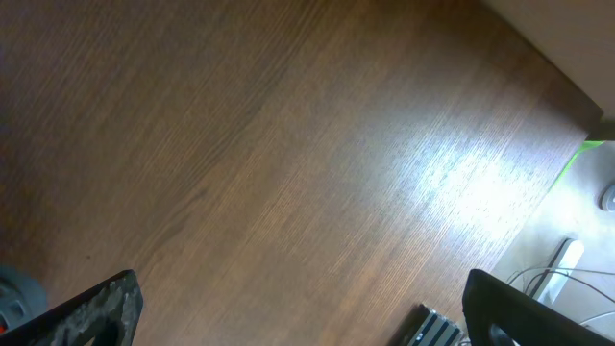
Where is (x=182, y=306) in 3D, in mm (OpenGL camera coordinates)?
(-149, -162, -376)

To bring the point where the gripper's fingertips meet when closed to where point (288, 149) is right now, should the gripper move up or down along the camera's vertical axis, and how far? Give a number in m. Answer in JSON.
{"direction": "up", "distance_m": 0.062}

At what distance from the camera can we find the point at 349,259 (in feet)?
1.303

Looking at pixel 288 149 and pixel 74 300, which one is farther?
pixel 288 149

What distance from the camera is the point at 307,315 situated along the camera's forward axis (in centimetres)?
39.9

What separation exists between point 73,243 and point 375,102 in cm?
38.6

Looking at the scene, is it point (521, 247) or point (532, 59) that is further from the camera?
point (521, 247)

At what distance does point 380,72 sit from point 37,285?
46.5 cm

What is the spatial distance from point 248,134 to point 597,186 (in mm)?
1686

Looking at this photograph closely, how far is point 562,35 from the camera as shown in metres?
0.356

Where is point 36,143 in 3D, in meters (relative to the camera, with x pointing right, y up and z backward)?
(-0.291, 0.031, -0.334)

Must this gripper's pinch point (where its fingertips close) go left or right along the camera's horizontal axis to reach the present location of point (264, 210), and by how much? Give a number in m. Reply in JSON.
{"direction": "left", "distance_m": 0.048}

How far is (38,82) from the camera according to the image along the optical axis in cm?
32.7

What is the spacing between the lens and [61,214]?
34.5 cm

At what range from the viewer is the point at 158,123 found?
348mm

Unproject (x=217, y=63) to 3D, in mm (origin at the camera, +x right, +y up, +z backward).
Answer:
(-98, 122, -349)

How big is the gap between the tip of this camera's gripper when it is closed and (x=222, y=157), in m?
0.288

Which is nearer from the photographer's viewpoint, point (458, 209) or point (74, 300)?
point (74, 300)

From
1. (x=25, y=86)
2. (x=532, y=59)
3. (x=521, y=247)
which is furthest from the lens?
(x=521, y=247)

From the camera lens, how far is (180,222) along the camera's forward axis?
14.32 inches

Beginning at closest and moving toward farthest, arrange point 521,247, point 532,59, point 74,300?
point 74,300 < point 532,59 < point 521,247

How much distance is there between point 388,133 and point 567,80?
25.5 cm

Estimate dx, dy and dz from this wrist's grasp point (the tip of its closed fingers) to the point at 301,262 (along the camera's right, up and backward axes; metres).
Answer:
(-0.004, -0.078, -0.294)

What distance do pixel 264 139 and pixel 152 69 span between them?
0.144 meters

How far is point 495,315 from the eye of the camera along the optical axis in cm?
7.9

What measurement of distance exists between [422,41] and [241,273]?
1.173 feet

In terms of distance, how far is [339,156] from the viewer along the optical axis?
0.380 metres
